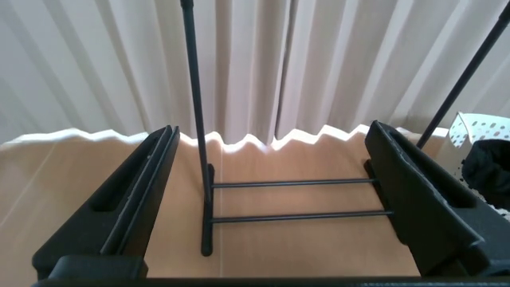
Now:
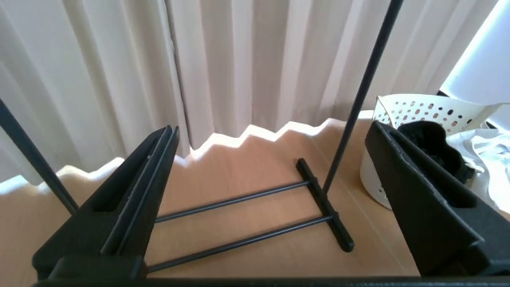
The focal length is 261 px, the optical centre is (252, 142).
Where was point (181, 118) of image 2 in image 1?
[275, 108]
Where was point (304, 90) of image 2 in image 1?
[382, 99]
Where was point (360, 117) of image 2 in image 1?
[431, 133]
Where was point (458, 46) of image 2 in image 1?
out of view
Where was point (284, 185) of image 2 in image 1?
[349, 179]
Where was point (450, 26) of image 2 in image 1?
out of view
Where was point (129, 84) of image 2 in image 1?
[243, 75]
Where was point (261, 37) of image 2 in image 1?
[355, 48]
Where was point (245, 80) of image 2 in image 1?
[333, 83]
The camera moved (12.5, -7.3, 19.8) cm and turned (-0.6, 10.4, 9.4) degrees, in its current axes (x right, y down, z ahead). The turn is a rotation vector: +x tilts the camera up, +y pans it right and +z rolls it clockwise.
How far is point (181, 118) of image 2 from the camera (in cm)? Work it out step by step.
Match in image 1: (275, 108)
Lens distortion: small
With the camera's turn undone = (275, 108) rotated by (0.6, -10.4, -9.4) degrees = (222, 106)
Shift in x = 222 - 181 = 41 px
Pixels from centre = 222 - 252 = -30 px
Depth = (focal length × move right - pixels from centre × move ahead) / shift = (261 × 12.5 - (-30) × 19.8) / 41 = (3262.5 - (-594)) / 41 = 3856.5 / 41 = 94.1 cm
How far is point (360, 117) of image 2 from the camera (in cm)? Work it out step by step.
Match in image 1: (431, 133)
Lens distortion: small
With the camera's turn undone = (431, 133) rotated by (0.6, -10.4, -9.4) degrees = (365, 109)
Shift in y = 109 - 117 = -8 px, too small to triangulate
Depth by eye ≈ 139.1 cm
